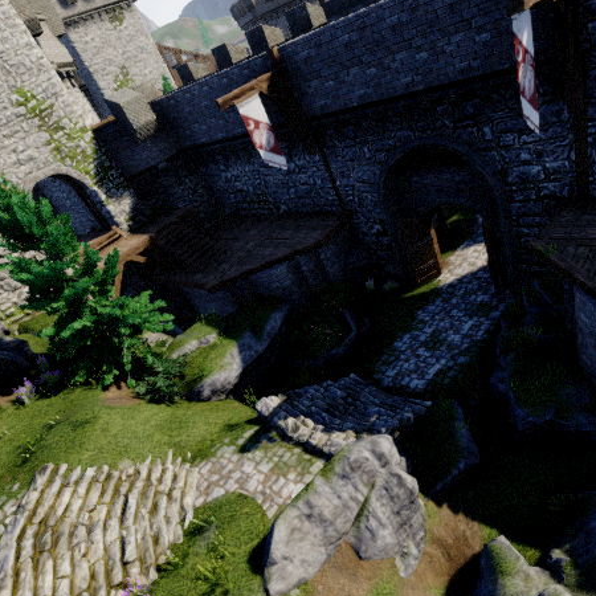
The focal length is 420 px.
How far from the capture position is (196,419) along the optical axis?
1351 cm

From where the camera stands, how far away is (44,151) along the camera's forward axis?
20.8 m

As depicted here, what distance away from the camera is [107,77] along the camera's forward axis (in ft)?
174

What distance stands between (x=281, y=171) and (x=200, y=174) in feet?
21.9

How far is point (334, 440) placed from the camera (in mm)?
10776

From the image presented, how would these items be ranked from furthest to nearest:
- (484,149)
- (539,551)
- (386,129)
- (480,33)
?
(386,129)
(484,149)
(480,33)
(539,551)

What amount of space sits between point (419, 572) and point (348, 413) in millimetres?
4464

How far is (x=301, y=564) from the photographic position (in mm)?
8465

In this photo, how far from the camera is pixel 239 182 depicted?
2362 cm

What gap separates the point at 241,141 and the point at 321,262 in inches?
277

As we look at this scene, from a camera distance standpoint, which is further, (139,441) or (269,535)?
(139,441)

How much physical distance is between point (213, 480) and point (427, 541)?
18.7 ft

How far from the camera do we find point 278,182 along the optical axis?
21.5m

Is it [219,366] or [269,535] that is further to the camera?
[219,366]

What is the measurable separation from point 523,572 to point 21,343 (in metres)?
17.6

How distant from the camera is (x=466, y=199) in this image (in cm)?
1636

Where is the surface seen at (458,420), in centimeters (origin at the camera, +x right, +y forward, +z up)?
(468, 1181, -355)

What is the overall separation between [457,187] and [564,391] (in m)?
8.83

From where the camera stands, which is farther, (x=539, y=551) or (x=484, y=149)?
(x=484, y=149)

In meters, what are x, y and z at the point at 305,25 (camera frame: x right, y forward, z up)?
(0.40, 19.55, 12.19)

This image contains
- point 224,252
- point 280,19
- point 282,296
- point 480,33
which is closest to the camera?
point 480,33

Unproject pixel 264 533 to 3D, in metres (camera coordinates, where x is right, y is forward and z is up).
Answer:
(-0.74, 9.50, -5.34)

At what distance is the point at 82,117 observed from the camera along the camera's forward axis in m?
21.9
